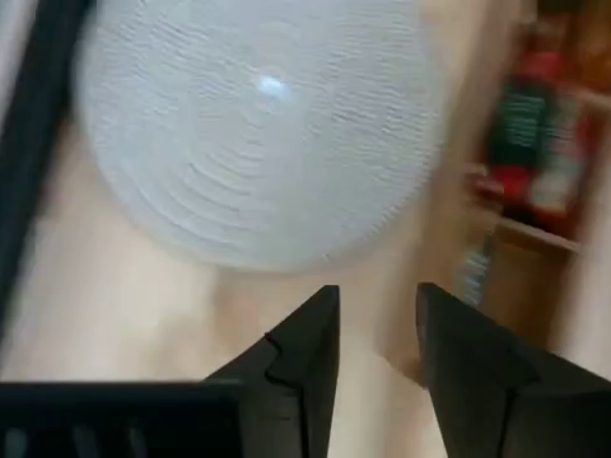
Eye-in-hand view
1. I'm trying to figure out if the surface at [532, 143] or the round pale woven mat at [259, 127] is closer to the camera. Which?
surface at [532, 143]
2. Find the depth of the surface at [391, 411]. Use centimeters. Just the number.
21.8
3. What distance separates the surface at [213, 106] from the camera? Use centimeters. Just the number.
21.9
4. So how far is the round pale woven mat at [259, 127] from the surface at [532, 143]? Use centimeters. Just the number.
13.2
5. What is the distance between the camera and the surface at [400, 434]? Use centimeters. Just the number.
21.7
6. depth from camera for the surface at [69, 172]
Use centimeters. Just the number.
22.0
